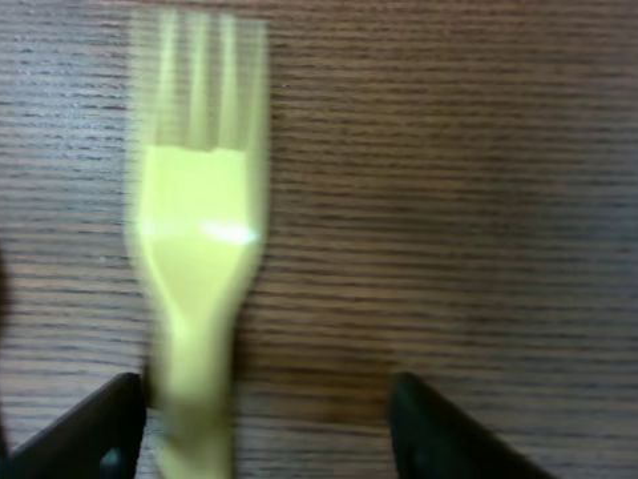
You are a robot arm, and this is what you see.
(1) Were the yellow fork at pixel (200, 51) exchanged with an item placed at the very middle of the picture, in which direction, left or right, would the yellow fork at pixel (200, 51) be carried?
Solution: Right.
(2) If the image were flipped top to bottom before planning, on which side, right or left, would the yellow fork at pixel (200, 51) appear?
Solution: Left.
